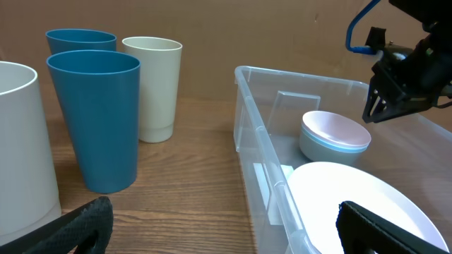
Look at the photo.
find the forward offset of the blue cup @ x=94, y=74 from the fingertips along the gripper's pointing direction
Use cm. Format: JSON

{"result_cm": 14.2}

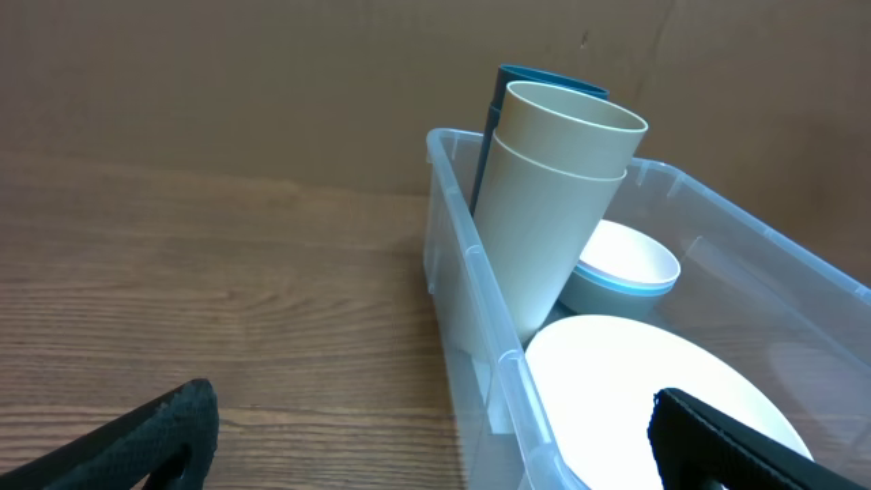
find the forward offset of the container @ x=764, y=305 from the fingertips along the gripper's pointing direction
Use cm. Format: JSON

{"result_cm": 22.6}

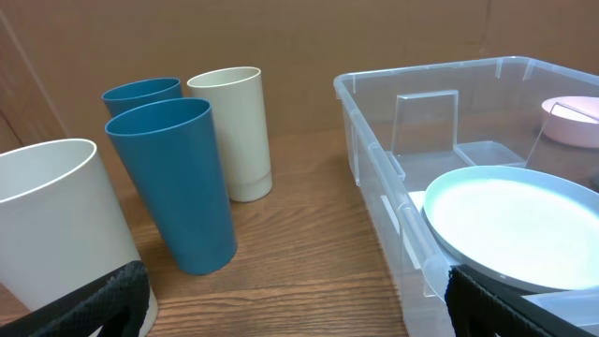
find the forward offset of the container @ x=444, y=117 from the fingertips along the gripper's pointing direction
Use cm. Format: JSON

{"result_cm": 36.5}

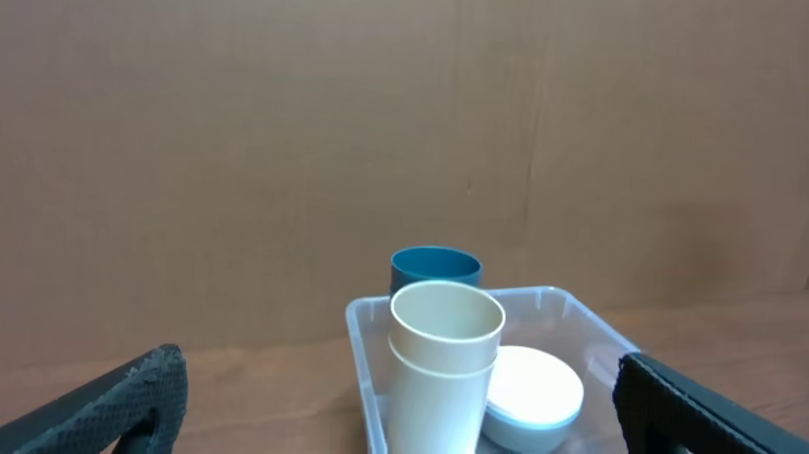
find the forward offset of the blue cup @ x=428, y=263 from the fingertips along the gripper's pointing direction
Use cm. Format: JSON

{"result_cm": 33.2}

